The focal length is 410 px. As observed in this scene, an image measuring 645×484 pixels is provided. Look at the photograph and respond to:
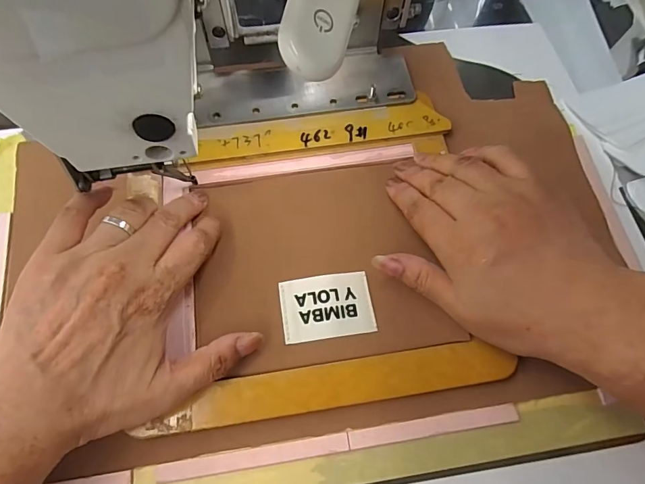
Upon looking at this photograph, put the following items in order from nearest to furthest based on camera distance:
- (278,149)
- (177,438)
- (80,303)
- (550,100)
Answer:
(80,303) → (177,438) → (278,149) → (550,100)

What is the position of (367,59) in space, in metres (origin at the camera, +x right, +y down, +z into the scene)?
(0.036, -0.148, 0.332)

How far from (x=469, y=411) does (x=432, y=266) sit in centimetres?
8.7

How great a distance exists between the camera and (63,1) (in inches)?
4.85

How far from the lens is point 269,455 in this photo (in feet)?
0.768

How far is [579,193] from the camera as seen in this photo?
30.4cm

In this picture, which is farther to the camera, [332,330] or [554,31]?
[554,31]

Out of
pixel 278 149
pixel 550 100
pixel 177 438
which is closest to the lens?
pixel 177 438

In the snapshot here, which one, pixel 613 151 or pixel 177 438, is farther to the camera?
pixel 613 151

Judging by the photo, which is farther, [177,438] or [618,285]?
[177,438]

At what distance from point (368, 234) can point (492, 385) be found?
12.1 cm

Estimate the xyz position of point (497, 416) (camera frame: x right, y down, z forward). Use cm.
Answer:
(10.3, 10.3, 24.4)

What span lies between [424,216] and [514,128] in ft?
0.436

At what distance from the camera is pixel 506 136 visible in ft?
1.052

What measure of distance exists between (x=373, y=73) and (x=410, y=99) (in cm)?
3.8

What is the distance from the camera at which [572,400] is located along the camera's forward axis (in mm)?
249

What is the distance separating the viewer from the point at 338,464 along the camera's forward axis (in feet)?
0.762

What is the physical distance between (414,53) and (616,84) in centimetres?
16.9

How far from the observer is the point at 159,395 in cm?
21.8

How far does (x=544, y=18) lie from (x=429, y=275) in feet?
0.952

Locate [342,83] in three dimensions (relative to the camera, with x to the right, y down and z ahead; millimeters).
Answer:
(16, -123, 318)

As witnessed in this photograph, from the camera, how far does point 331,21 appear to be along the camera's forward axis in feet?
0.547

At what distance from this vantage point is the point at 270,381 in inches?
9.63
